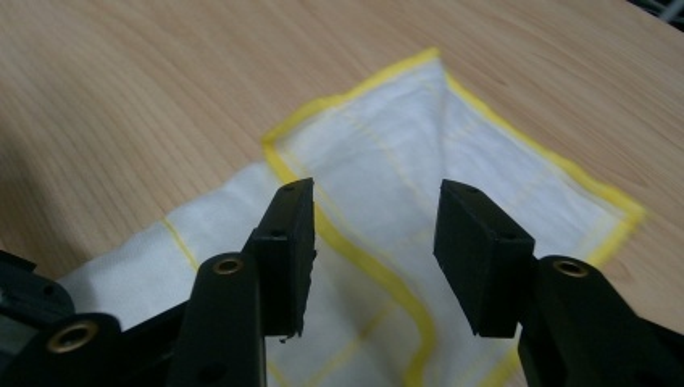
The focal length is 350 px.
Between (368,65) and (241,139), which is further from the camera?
(368,65)

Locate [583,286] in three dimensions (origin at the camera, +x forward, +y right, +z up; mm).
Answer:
(64, 45, -17)

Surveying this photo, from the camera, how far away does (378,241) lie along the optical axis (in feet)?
0.504

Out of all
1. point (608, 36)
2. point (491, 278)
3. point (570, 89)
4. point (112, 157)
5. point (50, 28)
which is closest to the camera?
point (491, 278)

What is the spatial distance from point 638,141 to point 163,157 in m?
0.274

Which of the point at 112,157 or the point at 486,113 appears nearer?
the point at 112,157

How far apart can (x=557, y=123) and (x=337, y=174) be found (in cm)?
14.8

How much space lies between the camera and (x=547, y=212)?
176 mm

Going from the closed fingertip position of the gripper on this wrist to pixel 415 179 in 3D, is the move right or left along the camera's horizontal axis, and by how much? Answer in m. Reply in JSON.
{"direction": "right", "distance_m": 0.027}

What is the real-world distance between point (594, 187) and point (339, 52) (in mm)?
167

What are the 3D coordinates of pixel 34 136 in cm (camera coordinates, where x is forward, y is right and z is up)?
(16.5, -14.5, 2.8)

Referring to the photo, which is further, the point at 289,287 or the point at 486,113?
the point at 486,113

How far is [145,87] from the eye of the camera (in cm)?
18.8

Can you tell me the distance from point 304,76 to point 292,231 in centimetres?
15.2

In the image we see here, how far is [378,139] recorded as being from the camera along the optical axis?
177 millimetres

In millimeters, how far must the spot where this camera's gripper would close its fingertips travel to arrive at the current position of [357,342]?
52

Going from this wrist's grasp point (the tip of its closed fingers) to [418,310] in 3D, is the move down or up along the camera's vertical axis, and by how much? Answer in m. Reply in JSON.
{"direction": "down", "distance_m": 0.039}

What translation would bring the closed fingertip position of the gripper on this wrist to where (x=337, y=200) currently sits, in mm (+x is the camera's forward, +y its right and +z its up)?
(47, -10, 5)

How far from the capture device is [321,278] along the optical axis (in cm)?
14.3

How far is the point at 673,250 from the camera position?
177 mm

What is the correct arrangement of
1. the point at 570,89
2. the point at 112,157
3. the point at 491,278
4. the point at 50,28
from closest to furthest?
the point at 491,278
the point at 112,157
the point at 50,28
the point at 570,89

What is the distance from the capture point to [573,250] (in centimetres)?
16.5

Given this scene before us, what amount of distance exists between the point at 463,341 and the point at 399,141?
0.096 m

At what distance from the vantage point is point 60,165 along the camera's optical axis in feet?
0.521

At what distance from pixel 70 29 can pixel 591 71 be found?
1.110 ft

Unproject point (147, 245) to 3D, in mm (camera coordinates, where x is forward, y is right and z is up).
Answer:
(139, -77, -21)

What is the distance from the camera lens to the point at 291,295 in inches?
3.00
